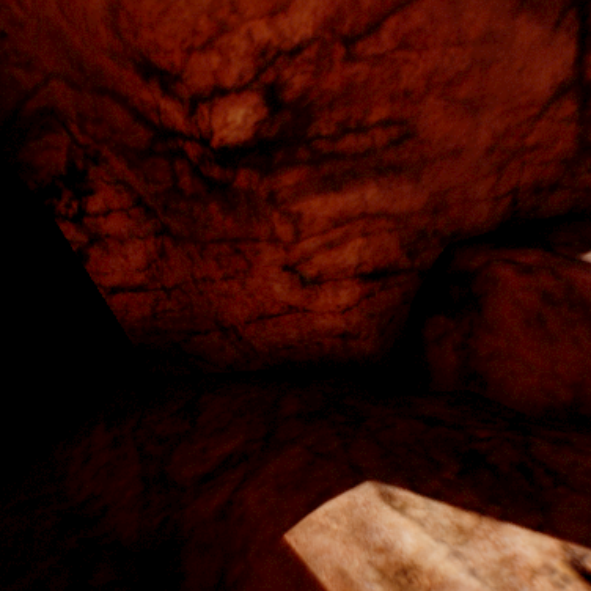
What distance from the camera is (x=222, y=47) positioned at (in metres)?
4.80

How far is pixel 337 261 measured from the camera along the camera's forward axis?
581cm

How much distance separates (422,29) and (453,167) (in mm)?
1488

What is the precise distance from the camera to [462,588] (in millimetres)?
3613

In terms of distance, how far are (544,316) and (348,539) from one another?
3.10 meters

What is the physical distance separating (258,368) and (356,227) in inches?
102

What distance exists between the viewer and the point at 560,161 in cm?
637

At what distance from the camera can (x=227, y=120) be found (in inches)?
201

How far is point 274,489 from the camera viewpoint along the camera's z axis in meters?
4.48

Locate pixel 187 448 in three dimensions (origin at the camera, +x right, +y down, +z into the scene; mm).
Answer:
(-1272, 1802, 5652)

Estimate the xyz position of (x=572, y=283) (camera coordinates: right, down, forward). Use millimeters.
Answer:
(2758, -88, 5400)

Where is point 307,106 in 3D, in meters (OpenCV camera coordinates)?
(0.08, -1.79, 5.02)

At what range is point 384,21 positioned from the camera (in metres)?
4.82

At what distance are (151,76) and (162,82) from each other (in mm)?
136

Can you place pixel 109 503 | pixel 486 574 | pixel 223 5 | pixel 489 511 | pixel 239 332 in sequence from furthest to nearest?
pixel 239 332
pixel 109 503
pixel 223 5
pixel 489 511
pixel 486 574

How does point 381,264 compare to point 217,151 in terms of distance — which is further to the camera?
point 381,264

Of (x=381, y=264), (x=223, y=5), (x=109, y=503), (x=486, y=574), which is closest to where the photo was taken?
(x=486, y=574)

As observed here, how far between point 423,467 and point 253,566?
1.79 m

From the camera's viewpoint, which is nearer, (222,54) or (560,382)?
(222,54)

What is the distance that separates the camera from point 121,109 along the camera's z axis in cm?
560

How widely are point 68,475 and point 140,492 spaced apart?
1262 millimetres

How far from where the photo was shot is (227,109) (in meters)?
5.06

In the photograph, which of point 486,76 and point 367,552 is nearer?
point 367,552
